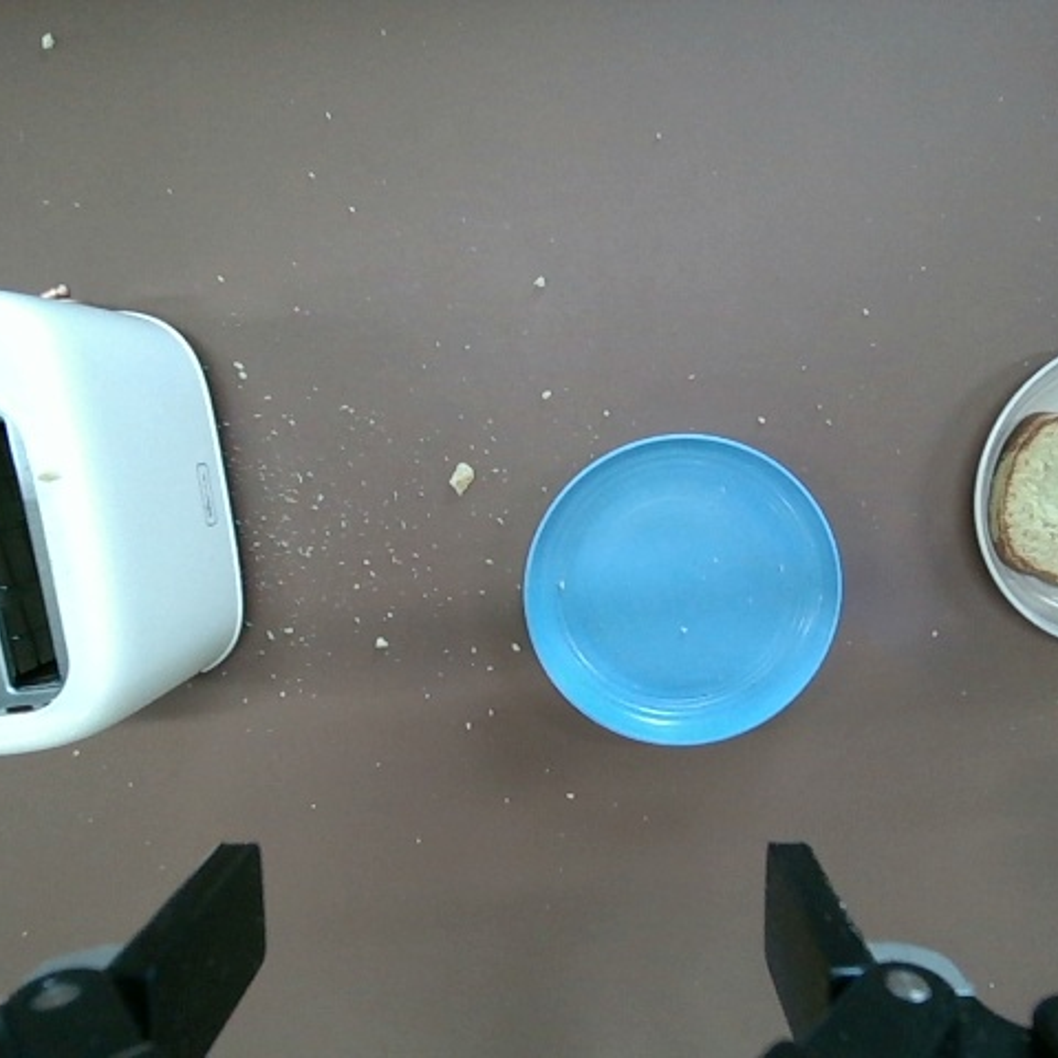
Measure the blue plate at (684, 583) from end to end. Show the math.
Actual size: about 19.6 cm
Edges: (541, 660), (823, 519)
Size in the image = sqrt((823 - 541)^2 + (660 - 519)^2) = 315 px
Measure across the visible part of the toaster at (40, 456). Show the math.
Actual size: about 20.9 cm
Edges: (17, 294), (81, 737)
Size in the image = sqrt((81 - 17)^2 + (737 - 294)^2) = 448 px
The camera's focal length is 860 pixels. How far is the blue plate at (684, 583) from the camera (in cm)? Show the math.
Depth = focal length * actual size / size in the image = 860 * 19.6 / 315 = 53.5 cm
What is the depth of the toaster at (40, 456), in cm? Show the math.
Depth = focal length * actual size / size in the image = 860 * 20.9 / 448 = 40.1 cm
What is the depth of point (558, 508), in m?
0.528
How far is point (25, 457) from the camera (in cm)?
38.6
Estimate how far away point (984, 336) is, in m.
0.529
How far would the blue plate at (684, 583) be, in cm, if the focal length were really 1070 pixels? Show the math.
Depth = focal length * actual size / size in the image = 1070 * 19.6 / 315 = 66.6 cm
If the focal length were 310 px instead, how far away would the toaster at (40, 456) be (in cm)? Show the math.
Depth = focal length * actual size / size in the image = 310 * 20.9 / 448 = 14.5 cm
